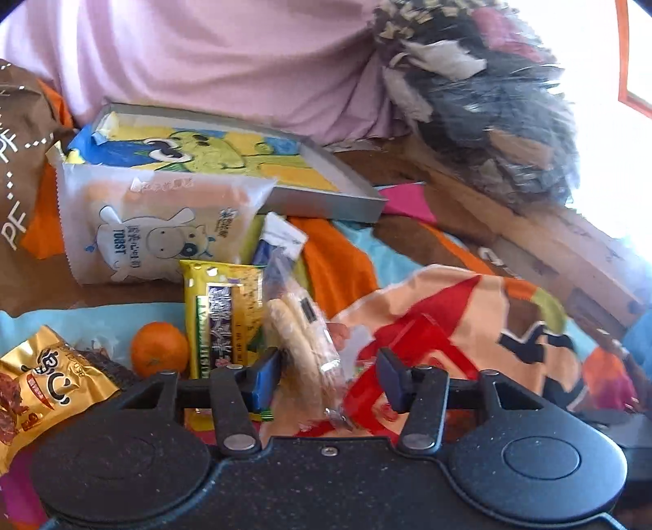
Question: How far away from the viewer does point (575,270) sit?
A) 19.6 centimetres
B) 40.5 centimetres
C) 28.1 centimetres
Answer: B

Question: How far away from the viewer does point (375,206) sit?
A) 36.4 centimetres
B) 16.7 centimetres
Answer: A

Question: How far away from the viewer does point (290,252) sit?
A) 52.8 centimetres
B) 27.3 centimetres
Answer: B

Question: How far away from the viewer does point (362,73) sit?
A) 38.0 centimetres
B) 55.9 centimetres
Answer: B

Question: How far away from the viewer does point (368,29) sit?
A) 46.0 centimetres
B) 73.3 centimetres
Answer: A

Question: How far away from the viewer does point (408,43) sit?
A) 36.9 centimetres
B) 66.8 centimetres
C) 20.3 centimetres
Answer: A

